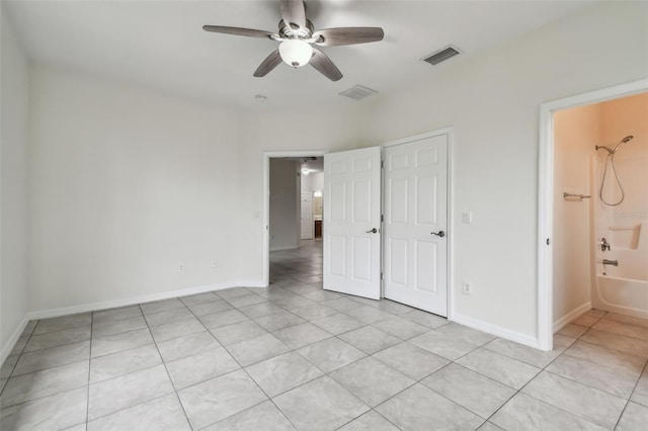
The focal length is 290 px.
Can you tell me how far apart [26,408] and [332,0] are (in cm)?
336

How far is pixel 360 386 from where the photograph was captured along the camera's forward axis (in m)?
1.97

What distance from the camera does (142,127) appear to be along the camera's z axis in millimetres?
3768

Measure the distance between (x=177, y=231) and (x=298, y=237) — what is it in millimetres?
5386

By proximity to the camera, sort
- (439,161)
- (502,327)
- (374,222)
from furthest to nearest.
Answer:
(374,222) > (439,161) > (502,327)

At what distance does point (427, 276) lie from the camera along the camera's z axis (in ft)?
11.1

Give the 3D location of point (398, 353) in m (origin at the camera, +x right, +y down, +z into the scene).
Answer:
(0.63, 1.16, 2.43)

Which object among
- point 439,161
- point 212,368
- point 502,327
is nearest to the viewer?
point 212,368

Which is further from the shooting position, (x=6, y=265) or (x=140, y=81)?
(x=140, y=81)

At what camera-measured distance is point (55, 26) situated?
2.51 metres

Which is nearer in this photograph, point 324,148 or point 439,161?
point 439,161

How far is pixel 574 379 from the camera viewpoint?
80.7 inches

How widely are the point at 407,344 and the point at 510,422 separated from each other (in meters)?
1.00

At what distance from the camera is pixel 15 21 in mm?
2439

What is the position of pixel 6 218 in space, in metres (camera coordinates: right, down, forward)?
(-2.65, 0.02, 2.41)

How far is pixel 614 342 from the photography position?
2.63m

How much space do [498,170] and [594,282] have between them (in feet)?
7.20

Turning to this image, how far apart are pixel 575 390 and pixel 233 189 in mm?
4339

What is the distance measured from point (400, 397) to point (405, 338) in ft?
2.98

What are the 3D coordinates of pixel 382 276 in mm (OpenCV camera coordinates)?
(793, 835, 3939)

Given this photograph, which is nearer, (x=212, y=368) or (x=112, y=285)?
(x=212, y=368)

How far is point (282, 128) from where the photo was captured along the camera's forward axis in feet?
14.6

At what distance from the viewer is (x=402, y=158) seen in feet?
12.0
